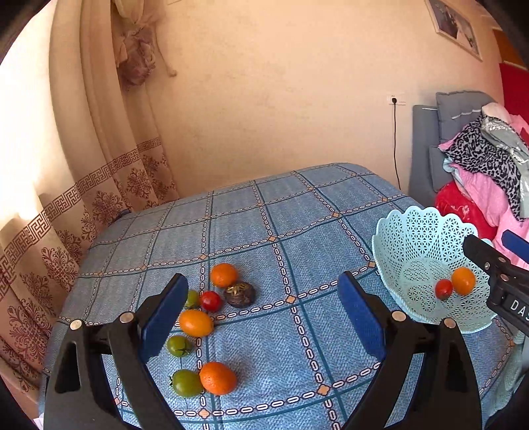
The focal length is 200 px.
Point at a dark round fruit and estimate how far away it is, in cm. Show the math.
Position in the image: (240, 293)
Edges: (226, 302), (254, 288)
Size in the image = sqrt((254 - 226)^2 + (302 - 288)^2) = 31 px
Real size ≈ 4.1 cm
Distance from the camera = focal length * real size / size in the image = 200 * 4.1 / 31 = 26.5 cm
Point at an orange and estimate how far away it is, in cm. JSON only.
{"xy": [218, 378], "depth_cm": 14.7}
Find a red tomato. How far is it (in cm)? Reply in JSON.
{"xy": [211, 300], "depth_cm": 24.7}
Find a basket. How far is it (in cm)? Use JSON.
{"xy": [427, 238], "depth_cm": 24.2}
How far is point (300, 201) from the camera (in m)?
0.440
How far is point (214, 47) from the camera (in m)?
0.788
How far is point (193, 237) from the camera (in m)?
0.397
